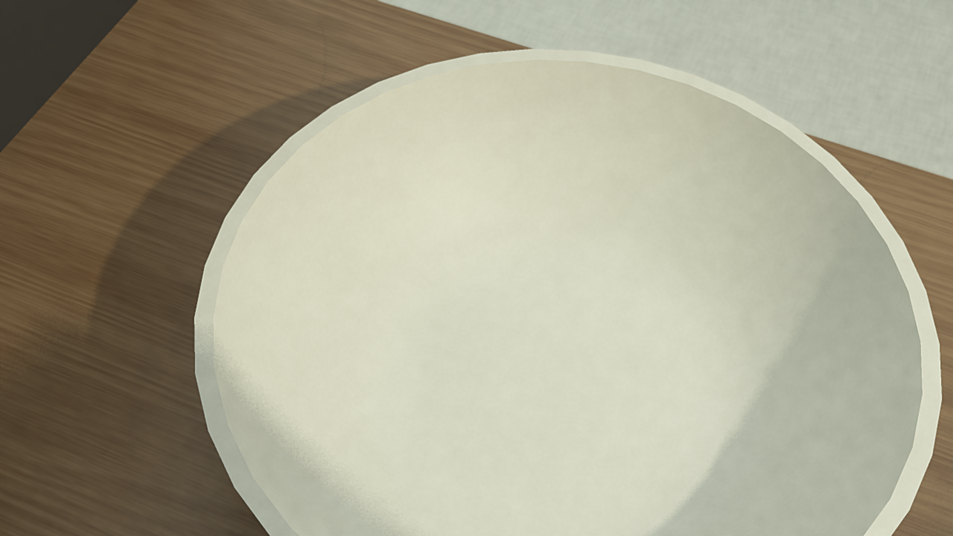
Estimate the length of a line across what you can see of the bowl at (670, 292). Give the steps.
Physical size ~ 12.0 cm
Endpoints: (199, 292), (925, 292)
Size in the image = 925 - 199 = 726 px
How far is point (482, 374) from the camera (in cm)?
21.6
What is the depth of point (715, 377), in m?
0.218
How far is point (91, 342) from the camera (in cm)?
22.3
